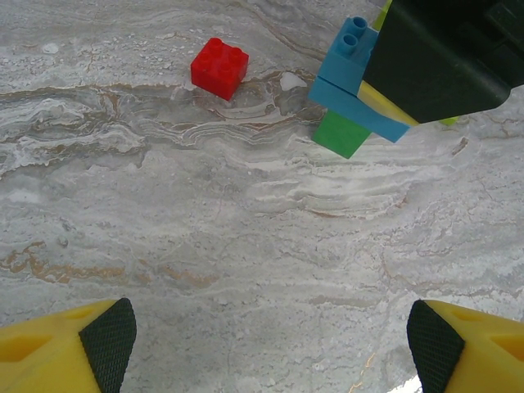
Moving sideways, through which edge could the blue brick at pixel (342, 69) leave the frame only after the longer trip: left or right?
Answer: left
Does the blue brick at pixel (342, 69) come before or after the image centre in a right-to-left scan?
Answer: before
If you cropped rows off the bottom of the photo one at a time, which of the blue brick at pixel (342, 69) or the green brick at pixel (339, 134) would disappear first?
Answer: the green brick
